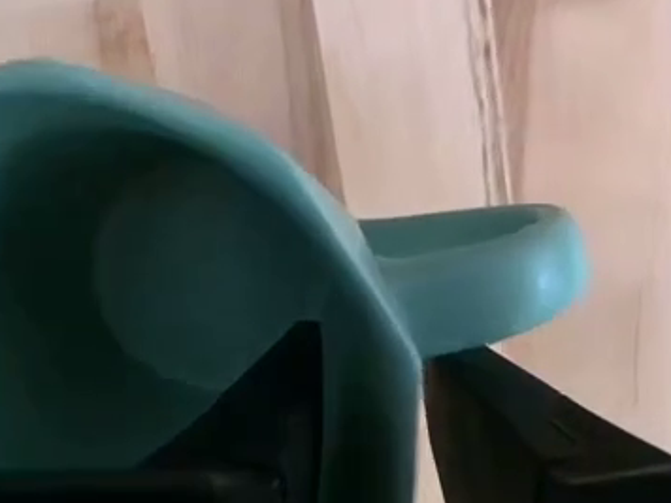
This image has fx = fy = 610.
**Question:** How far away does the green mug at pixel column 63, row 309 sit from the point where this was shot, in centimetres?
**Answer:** 14.0 centimetres

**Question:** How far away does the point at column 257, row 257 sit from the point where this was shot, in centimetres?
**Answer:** 14.6 centimetres

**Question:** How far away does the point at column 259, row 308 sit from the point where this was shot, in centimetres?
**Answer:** 14.9 centimetres

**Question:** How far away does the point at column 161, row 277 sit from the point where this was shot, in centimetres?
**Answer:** 14.9 centimetres

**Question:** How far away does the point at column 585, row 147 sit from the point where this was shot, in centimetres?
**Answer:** 16.0 centimetres

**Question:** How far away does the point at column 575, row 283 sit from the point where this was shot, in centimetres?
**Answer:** 8.6 centimetres

